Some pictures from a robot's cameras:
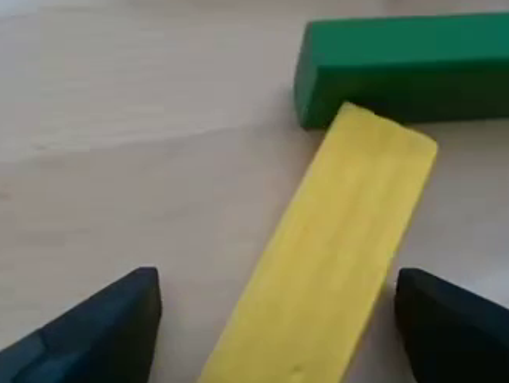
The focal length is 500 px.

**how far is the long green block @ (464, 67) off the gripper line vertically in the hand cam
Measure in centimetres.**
4.5 cm up

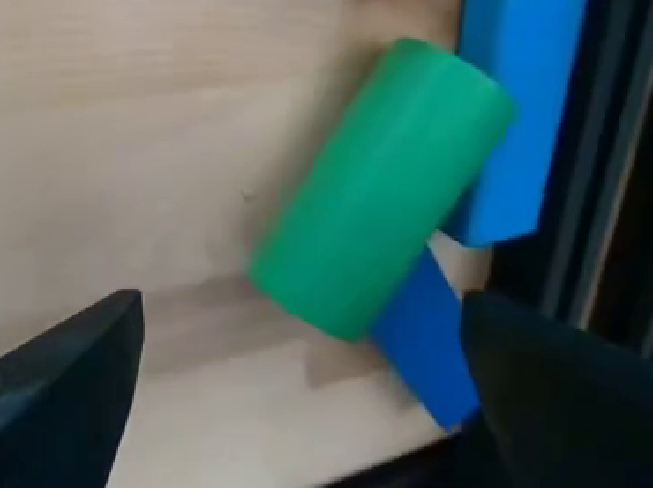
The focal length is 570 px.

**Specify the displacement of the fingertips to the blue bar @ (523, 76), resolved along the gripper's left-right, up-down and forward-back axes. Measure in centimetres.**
5.2 cm right, 3.9 cm up, 4.1 cm forward

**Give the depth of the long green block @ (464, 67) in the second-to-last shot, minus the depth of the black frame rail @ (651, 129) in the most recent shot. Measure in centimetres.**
-5.7 cm

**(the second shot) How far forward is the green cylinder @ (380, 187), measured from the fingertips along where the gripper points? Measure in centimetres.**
About 1.8 cm

